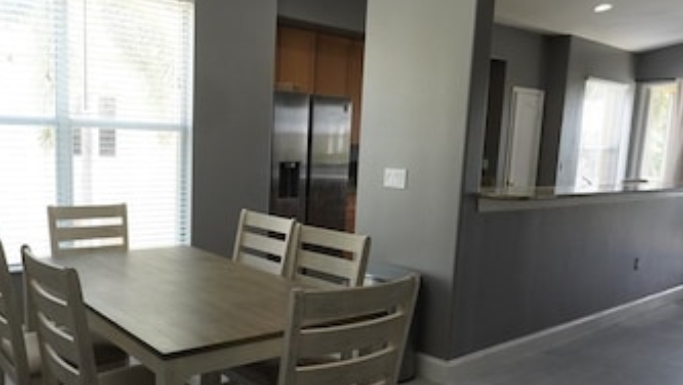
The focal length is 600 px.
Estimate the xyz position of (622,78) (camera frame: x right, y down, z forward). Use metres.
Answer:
(3.83, -1.55, 9.10)

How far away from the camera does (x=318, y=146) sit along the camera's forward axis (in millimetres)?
5038

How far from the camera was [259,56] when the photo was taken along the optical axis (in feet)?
14.6

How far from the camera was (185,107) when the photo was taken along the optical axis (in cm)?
406

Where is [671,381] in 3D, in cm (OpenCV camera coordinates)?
(185, 110, 364)

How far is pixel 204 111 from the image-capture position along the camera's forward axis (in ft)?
13.6

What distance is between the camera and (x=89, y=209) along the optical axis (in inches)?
114

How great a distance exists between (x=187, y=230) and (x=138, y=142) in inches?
28.5

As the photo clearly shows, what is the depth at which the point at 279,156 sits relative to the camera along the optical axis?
4675mm

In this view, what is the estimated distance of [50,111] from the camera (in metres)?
3.39

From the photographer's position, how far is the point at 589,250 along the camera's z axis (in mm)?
4375

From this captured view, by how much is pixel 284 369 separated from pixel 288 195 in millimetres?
3374

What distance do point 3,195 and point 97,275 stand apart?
1438 mm

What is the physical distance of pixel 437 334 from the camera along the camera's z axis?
3320 millimetres

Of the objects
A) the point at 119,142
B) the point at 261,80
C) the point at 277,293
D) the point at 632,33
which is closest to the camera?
the point at 277,293

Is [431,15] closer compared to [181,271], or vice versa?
[181,271]

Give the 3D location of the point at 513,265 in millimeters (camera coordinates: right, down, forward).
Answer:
(991, 441, 3685)

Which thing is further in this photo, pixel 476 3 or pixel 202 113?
pixel 202 113

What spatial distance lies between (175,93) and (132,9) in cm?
59

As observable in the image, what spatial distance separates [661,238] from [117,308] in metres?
4.88

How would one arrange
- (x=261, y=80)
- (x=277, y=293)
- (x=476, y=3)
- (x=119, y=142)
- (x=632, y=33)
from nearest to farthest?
(x=277, y=293)
(x=476, y=3)
(x=119, y=142)
(x=261, y=80)
(x=632, y=33)

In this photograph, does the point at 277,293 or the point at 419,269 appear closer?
the point at 277,293

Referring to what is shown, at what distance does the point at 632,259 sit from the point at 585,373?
64.0 inches
